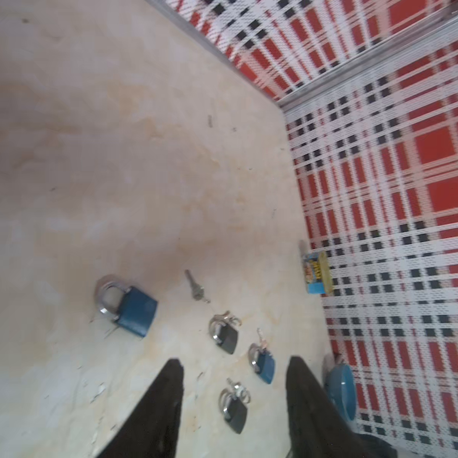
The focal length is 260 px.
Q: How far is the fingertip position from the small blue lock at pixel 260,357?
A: About 369 mm
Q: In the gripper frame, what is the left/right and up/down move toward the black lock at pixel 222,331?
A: 13 mm left; 202 mm down
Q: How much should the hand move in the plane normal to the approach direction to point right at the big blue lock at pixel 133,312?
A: 98 mm left; 100 mm down
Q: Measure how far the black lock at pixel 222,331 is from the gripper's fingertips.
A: About 288 mm
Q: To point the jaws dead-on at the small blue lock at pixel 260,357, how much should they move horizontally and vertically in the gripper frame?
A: 48 mm right; 285 mm down
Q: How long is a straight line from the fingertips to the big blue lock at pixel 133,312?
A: About 194 mm
